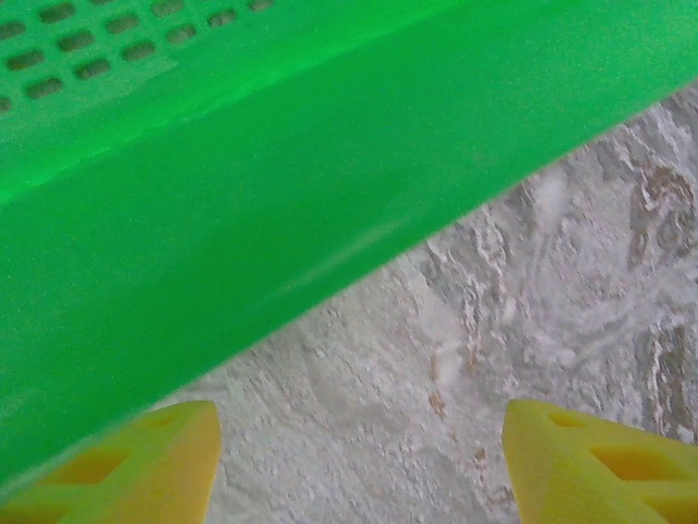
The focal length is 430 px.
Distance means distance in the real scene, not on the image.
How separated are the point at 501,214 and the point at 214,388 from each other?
0.12 m

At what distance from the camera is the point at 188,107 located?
82mm

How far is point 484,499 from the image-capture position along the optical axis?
17.5 cm

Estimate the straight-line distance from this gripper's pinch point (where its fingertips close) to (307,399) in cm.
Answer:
5.2

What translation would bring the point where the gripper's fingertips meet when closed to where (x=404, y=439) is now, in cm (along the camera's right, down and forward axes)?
(1.7, 3.0, 6.4)

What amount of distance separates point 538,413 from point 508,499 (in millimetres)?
126

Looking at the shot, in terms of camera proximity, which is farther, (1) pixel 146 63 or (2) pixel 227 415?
(2) pixel 227 415

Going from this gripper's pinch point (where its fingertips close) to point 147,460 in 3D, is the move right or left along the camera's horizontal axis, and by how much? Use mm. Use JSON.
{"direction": "left", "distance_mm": 34}

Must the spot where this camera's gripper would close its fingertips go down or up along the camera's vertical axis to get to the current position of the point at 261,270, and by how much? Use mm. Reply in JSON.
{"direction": "up", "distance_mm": 33}

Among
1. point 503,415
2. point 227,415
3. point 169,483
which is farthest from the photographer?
point 503,415

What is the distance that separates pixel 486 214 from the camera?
0.513ft

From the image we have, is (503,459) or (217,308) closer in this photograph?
(217,308)

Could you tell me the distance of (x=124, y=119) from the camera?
0.08 meters

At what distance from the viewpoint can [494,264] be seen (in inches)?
6.33

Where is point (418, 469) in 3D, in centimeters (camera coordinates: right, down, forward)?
(2.4, 7.8, 16.1)

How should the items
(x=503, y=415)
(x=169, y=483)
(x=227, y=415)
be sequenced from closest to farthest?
(x=169, y=483) < (x=227, y=415) < (x=503, y=415)

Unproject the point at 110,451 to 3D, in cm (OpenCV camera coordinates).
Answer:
(-4.1, 3.2, 7.2)

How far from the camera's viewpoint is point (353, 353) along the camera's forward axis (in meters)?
0.14

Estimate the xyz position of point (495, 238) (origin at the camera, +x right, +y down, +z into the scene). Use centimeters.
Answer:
(5.3, -0.9, 15.9)

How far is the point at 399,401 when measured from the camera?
0.15m

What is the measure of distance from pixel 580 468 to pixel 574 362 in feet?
0.44

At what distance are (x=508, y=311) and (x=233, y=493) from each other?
11.7 cm

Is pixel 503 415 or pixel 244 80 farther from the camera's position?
pixel 503 415

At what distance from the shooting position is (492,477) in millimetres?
175

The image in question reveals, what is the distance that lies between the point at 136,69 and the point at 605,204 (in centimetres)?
17.6

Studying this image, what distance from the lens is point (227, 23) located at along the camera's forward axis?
0.278ft

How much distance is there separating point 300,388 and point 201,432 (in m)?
0.06
